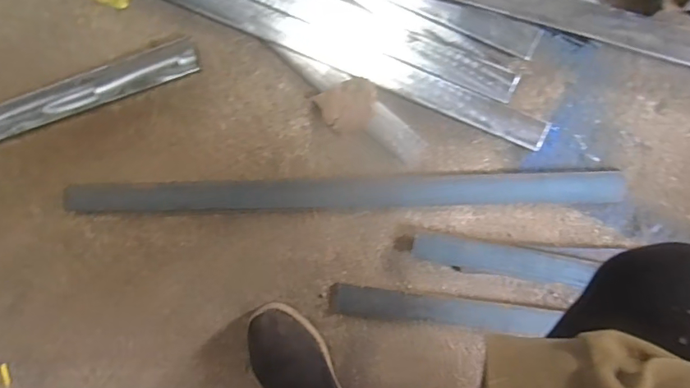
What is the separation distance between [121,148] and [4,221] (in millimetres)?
238

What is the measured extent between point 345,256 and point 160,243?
27.2 cm

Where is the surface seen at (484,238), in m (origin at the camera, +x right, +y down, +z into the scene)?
(0.184, 0.059, 0.624)

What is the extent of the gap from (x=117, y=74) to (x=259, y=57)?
0.687ft

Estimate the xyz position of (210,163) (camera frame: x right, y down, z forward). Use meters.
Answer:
(-0.191, -0.043, 0.671)

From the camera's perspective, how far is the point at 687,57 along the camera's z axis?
55.1cm

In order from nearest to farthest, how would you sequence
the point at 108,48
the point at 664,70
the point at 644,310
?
the point at 644,310 → the point at 664,70 → the point at 108,48

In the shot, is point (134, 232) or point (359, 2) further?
point (134, 232)

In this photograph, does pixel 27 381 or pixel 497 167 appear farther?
pixel 27 381

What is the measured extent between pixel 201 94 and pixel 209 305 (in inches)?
12.04

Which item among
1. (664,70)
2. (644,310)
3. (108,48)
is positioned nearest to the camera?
(644,310)

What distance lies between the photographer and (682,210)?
1.949 feet

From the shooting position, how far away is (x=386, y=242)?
651 mm

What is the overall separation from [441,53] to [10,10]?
638 millimetres

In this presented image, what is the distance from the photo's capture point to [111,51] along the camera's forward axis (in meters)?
0.683

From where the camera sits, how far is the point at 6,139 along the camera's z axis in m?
0.705

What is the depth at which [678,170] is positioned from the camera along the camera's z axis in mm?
586

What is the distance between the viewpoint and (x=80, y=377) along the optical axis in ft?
2.387

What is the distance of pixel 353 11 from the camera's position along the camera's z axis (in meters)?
0.612

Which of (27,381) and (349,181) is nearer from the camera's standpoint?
(349,181)

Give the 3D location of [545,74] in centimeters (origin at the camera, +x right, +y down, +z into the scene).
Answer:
(25.1, -15.0, 59.3)

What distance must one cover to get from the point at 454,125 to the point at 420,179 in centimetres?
8.4

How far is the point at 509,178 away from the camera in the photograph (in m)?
0.616
